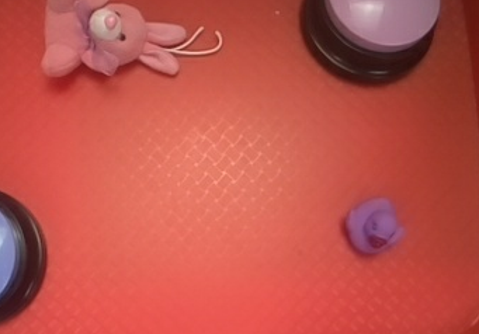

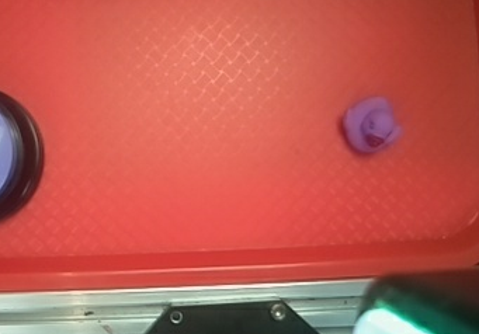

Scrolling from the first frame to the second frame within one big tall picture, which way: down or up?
Down.
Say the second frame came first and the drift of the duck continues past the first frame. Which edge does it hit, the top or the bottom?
The bottom.
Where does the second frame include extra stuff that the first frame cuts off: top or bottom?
Bottom.
